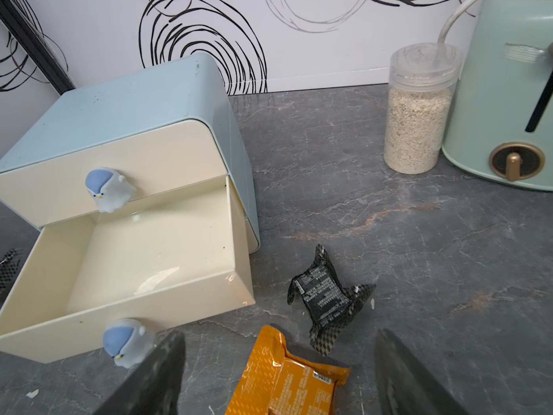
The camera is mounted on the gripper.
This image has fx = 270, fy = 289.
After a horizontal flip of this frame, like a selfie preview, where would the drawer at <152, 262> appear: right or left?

right

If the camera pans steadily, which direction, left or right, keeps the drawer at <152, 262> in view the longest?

left

